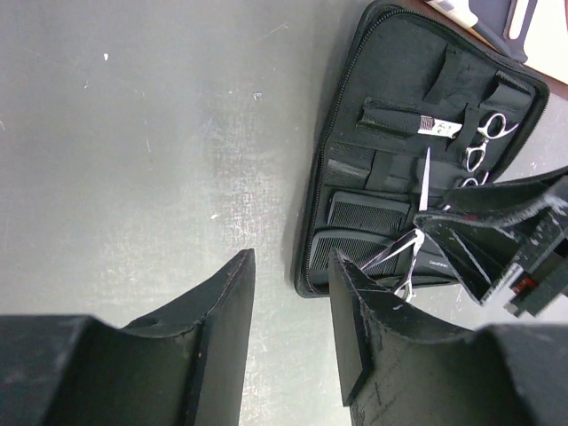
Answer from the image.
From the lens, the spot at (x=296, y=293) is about 27.9 centimetres away.
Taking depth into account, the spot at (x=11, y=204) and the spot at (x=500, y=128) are 36.6 centimetres apart.
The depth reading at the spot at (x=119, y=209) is 19.8 centimetres.
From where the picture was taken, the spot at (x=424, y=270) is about 32.6 centimetres away.
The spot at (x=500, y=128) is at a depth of 31.0 centimetres.
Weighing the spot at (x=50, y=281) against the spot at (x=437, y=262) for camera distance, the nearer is the spot at (x=50, y=281).
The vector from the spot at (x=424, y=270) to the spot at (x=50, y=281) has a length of 29.5 centimetres.
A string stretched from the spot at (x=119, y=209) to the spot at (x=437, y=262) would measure 27.9 centimetres.
